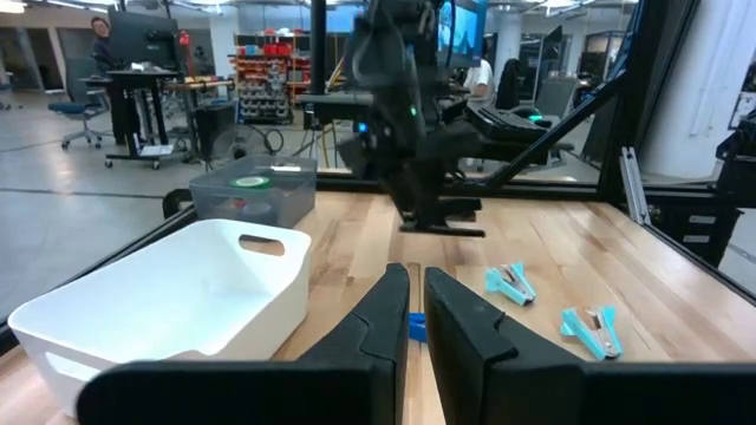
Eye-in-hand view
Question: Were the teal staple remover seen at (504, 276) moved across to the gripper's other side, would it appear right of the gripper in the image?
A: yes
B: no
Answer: B

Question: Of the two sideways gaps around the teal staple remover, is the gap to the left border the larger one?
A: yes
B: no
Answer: A

